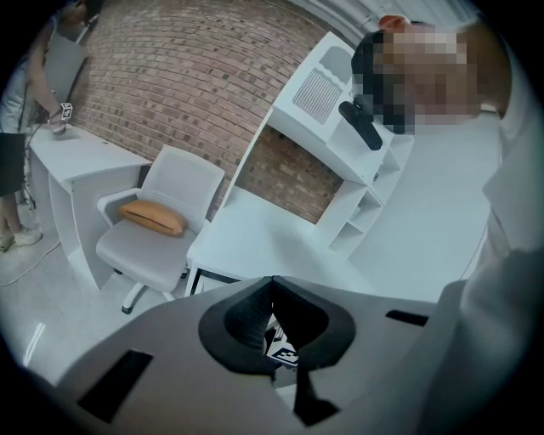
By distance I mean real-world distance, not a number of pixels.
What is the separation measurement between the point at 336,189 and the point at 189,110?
3.969 ft

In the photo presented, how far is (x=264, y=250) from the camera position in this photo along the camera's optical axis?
0.458m

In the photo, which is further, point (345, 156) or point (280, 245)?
point (345, 156)

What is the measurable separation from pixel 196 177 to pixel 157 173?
252 millimetres

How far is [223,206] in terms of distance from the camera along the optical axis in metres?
0.577

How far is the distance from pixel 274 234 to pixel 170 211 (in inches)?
23.86

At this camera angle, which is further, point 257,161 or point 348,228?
point 348,228

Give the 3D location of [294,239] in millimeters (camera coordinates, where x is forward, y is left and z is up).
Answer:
(690, -126, -127)

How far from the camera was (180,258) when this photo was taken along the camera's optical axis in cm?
55.8

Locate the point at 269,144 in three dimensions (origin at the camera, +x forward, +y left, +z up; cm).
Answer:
(76.4, 1.1, 45.8)

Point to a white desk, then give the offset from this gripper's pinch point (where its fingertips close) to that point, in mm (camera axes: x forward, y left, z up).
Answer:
(255, 242), offset (361, 68, -46)

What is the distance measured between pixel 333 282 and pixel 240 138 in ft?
3.064

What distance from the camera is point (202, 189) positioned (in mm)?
706

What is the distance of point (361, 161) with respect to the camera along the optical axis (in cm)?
74.8

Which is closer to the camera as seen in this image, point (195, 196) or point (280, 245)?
point (280, 245)

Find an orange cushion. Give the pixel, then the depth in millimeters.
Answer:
(152,217), 535 millimeters

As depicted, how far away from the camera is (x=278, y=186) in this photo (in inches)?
35.07

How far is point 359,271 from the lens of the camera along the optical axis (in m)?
0.824

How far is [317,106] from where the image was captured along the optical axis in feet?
1.480
